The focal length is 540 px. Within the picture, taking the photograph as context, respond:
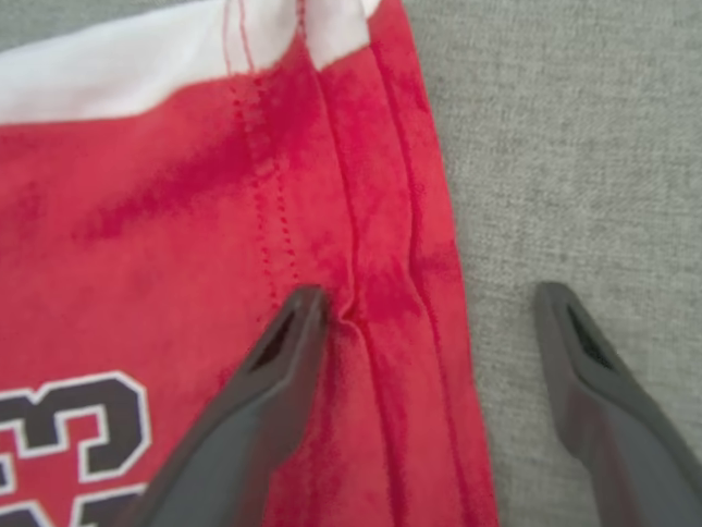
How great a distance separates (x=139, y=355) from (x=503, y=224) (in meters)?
0.07

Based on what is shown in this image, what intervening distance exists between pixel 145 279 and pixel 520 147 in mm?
76

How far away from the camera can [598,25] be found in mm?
114

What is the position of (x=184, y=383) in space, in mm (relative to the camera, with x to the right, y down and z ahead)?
(-27, 20, 93)

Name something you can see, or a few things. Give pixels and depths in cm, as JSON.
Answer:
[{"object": "garment", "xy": [37, 192], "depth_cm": 10.9}]

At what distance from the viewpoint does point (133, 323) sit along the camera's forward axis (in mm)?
99

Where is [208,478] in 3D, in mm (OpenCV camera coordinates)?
(-17, 26, 68)

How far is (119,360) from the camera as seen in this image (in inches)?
3.78

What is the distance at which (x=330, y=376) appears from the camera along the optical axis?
0.09 meters

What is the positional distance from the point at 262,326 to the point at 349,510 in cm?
3.4

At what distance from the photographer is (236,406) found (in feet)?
0.25

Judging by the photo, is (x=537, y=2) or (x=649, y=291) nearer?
(x=649, y=291)

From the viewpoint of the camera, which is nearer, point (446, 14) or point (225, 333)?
point (225, 333)

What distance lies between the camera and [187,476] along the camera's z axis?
2.68 inches

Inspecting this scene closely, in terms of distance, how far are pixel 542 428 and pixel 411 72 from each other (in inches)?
2.87

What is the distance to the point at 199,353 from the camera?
0.10 metres

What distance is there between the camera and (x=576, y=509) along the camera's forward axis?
0.266ft
